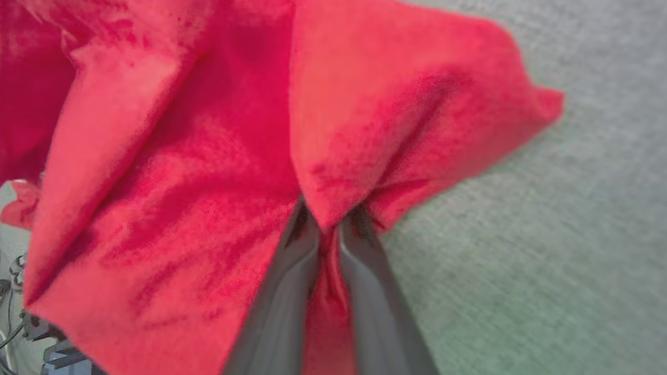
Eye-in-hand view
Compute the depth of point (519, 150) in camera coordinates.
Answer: 102 mm
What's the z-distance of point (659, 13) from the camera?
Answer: 94 mm
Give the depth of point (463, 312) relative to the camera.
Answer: 105 mm
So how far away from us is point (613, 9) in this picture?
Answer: 98 mm
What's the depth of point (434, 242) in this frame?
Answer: 108 mm
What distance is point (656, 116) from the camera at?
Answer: 92 mm
